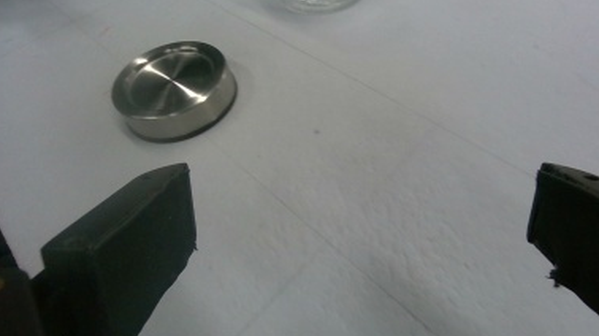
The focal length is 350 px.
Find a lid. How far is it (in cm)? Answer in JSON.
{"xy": [175, 89], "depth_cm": 20.9}
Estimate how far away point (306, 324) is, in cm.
14.4
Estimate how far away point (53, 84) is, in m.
0.248
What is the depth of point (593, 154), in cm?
17.8
